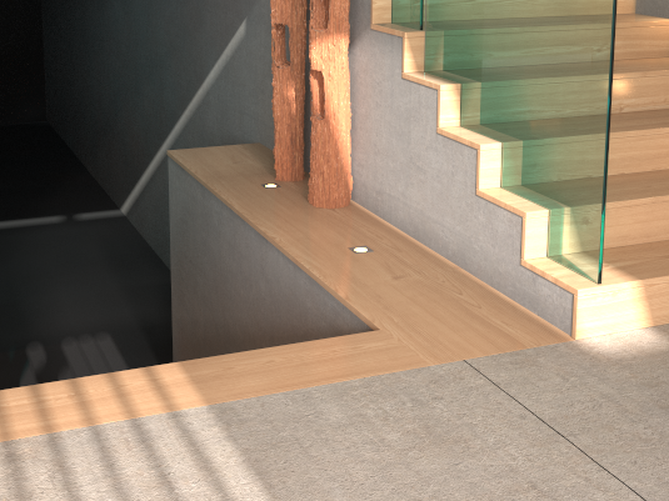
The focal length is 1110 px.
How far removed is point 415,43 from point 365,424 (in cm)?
199

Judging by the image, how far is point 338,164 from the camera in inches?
199

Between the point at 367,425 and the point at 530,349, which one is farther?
the point at 530,349

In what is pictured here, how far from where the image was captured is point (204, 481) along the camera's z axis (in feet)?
9.17

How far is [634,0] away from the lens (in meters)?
5.29

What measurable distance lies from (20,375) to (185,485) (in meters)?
4.50

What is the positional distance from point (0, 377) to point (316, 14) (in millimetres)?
3377

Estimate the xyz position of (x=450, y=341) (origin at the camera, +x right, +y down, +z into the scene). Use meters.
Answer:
(0.38, 0.29, 3.63)

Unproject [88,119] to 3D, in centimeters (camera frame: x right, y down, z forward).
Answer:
(-262, -139, 1169)

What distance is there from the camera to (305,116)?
18.7ft

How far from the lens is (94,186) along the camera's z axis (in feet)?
37.2

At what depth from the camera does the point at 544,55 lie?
3.75 meters

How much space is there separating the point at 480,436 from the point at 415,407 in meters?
0.23

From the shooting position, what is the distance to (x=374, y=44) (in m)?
4.81

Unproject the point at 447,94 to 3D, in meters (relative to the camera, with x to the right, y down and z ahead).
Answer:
(0.44, -0.61, 4.30)

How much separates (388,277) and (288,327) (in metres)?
0.61

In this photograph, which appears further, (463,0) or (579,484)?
(463,0)

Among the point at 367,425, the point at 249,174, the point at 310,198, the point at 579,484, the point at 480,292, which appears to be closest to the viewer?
the point at 579,484

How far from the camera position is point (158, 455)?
2918mm

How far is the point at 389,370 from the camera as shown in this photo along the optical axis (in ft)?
11.2

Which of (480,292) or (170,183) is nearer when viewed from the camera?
(480,292)

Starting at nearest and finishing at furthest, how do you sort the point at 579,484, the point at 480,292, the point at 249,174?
the point at 579,484 → the point at 480,292 → the point at 249,174

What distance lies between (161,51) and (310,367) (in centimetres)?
546
